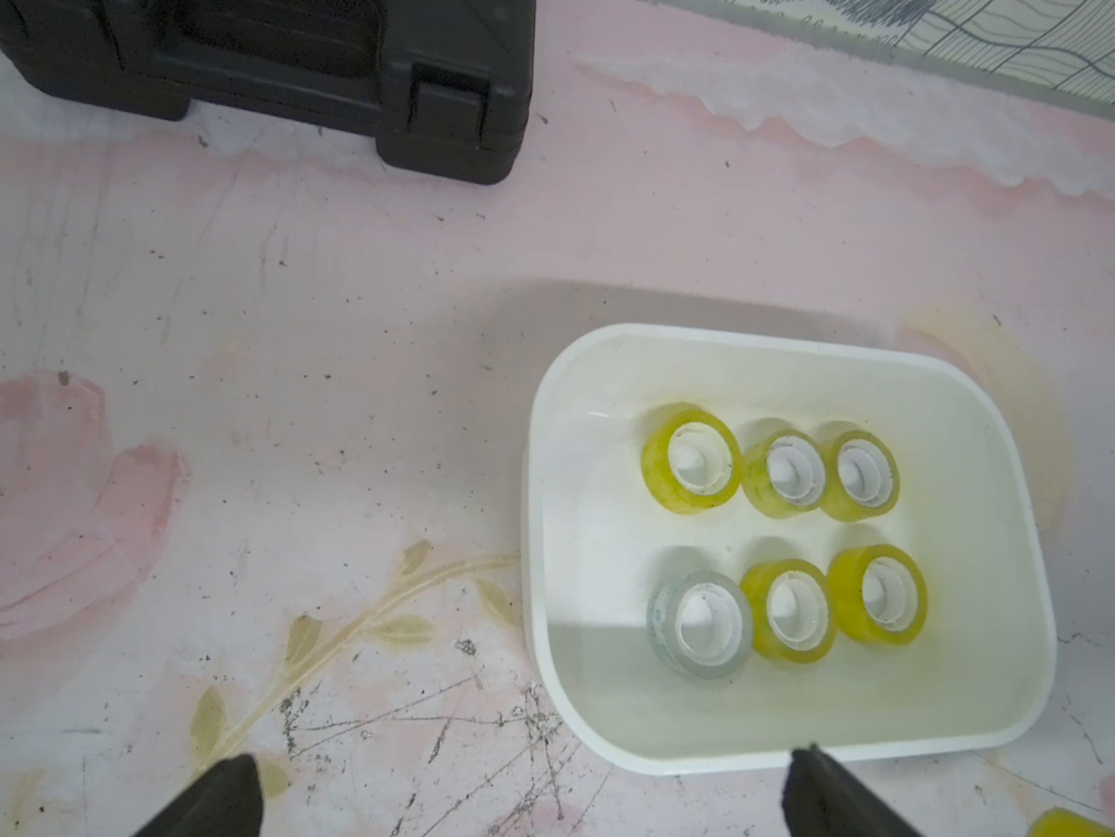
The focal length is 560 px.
**Would choosing the lowest tape roll at (702, 621) be an error if the request was for whichever of the lowest tape roll at (702, 621) and the yellow roll at (874, 576) is further left in the image?**
no

**If the yellow roll at (874, 576) were pushed a little toward the right edge of the frame, would it get farther from the centre?**
yes

